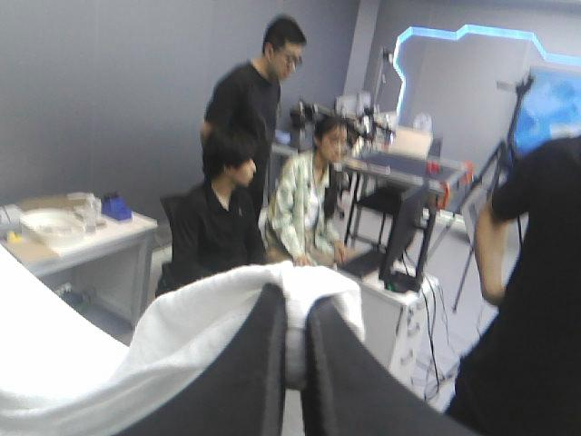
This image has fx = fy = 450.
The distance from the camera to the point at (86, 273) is 2.707 metres.
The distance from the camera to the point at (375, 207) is 2.871 metres.
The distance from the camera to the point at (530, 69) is 4.666 metres.
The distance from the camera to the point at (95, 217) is 2.211 metres.
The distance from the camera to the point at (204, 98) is 3.307 metres.
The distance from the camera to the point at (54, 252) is 1.898 metres.
